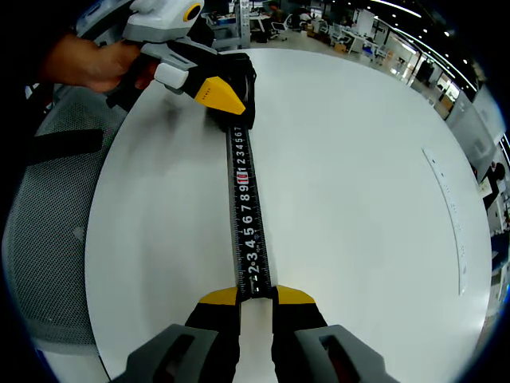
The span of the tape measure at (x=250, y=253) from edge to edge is 2.2 cm.
